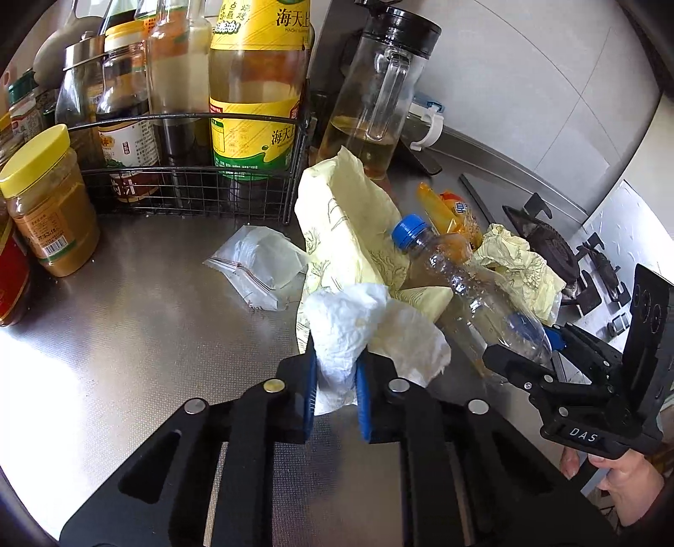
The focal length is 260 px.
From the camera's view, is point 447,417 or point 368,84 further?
point 368,84

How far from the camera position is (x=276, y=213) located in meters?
0.213

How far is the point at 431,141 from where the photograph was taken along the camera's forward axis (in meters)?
0.312

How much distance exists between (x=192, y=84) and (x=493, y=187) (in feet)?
1.596

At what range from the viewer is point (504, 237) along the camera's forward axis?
214mm

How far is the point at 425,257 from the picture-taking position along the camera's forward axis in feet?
0.606

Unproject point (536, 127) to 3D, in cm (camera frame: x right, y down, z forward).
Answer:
(46.2, -33.4, 39.6)

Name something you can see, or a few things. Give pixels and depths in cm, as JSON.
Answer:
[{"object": "tall yellow-labelled sauce bottle", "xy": [257, 88], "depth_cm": 12.7}]

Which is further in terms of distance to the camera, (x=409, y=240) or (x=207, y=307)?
(x=409, y=240)

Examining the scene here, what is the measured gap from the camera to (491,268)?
209mm

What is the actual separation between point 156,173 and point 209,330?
5.01 inches

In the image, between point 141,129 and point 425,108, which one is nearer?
point 141,129

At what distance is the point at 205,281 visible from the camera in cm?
16.7

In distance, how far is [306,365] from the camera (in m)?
0.091

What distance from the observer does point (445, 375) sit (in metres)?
0.171

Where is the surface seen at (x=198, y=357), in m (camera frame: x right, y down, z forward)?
(-0.084, 0.053, 0.135)

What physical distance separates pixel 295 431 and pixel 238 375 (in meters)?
0.089

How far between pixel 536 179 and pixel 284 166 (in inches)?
26.29
